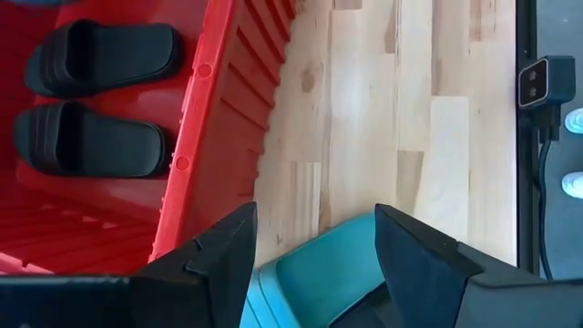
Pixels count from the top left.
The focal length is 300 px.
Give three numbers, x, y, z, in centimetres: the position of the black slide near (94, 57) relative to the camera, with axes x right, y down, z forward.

(-30.6, -16.7, 44.8)

